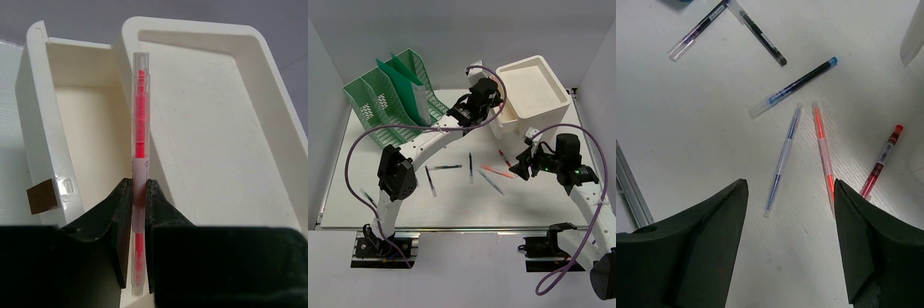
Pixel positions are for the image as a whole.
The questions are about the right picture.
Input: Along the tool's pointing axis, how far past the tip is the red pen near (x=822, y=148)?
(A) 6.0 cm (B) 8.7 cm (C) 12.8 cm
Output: (C) 12.8 cm
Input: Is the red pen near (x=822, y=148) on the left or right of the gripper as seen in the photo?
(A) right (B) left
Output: (A) right
